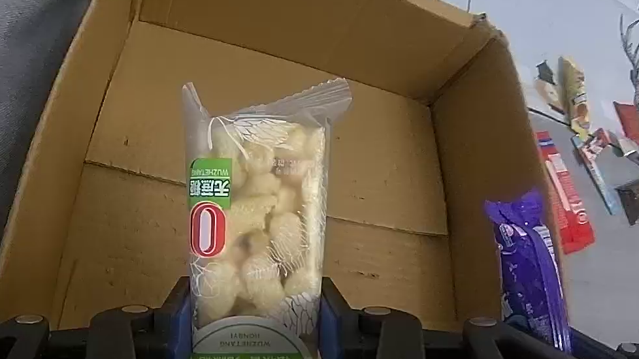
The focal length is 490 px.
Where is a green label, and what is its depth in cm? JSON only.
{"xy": [210, 175], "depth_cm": 13.0}
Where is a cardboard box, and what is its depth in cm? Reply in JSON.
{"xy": [250, 19], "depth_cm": 35.2}
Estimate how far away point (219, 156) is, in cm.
13.1
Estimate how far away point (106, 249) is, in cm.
27.0
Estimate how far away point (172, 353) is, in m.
0.10
